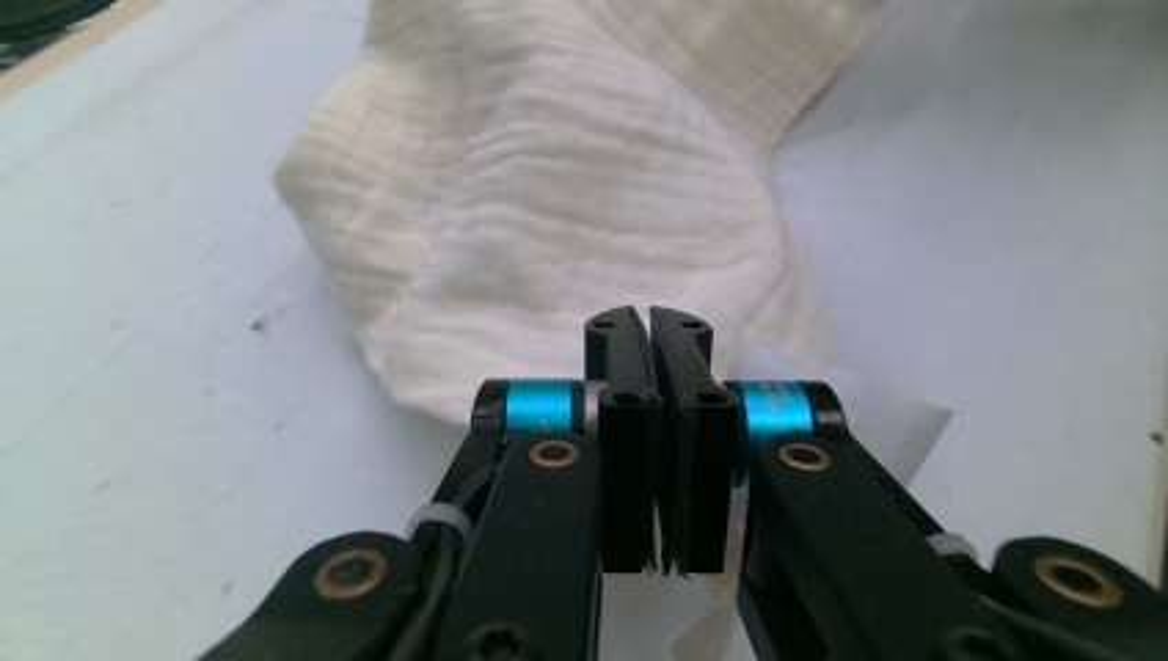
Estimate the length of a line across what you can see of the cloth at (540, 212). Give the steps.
Real size ≈ 15.8 cm
Opposite edges: (293, 212), (775, 212)
Apparent size = 775 - 293 = 482 px
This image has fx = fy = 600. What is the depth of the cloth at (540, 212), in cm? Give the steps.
Distance = focal length * real size / apparent size = 600 * 15.8 / 482 = 19.7 cm
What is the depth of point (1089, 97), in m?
0.235
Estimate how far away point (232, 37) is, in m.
0.329
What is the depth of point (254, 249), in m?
0.235
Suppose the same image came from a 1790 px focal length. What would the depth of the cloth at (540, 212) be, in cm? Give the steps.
Distance = focal length * real size / apparent size = 1790 * 15.8 / 482 = 58.7 cm
